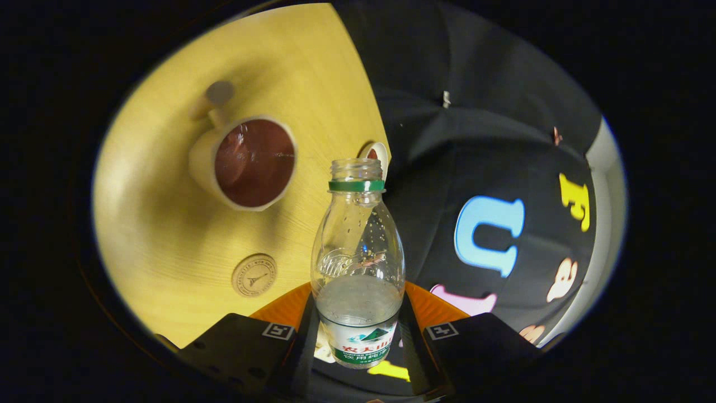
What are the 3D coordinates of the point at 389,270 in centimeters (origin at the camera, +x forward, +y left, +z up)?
(9.6, -1.5, -4.0)

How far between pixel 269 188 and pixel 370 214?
0.107m

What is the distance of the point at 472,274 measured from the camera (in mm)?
526

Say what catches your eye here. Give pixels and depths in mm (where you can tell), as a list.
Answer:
- small white bottle cap (378, 151): 562 mm
- black cloth wall (492, 140): 679 mm
- cream cup (251, 162)
- small round cork coaster (254, 275): 248 mm
- yellow table (168, 235)
- clear plastic bottle (358, 263)

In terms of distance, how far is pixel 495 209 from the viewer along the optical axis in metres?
0.578

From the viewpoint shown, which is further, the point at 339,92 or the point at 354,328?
the point at 339,92

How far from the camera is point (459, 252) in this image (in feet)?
1.876

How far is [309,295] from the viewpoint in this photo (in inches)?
4.45

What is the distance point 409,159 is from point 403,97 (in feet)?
1.398

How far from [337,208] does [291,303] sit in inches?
3.08

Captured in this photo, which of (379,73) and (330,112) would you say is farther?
(379,73)

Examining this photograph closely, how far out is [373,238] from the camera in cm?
9.5

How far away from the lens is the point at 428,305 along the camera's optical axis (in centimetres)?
9.6

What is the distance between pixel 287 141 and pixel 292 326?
158 millimetres

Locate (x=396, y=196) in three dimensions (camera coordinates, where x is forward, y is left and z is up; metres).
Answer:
(0.735, -0.139, 0.056)

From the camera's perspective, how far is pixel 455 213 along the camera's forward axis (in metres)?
0.629

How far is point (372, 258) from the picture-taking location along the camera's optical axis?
94 mm

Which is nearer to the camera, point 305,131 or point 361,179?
point 361,179
